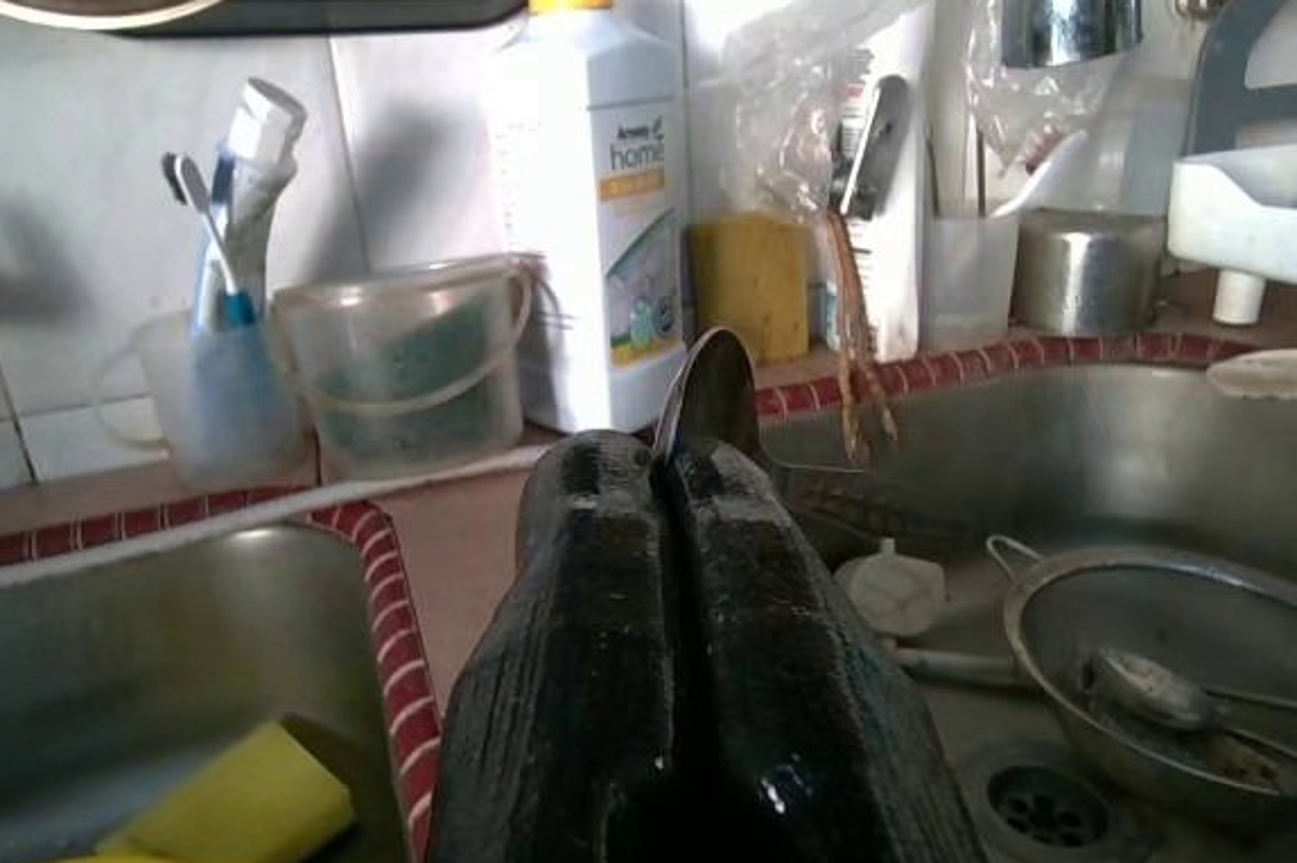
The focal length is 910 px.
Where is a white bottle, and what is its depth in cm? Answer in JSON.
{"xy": [586, 109], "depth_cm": 40.4}
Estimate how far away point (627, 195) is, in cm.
42.8
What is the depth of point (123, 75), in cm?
43.5
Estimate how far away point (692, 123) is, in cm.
51.3
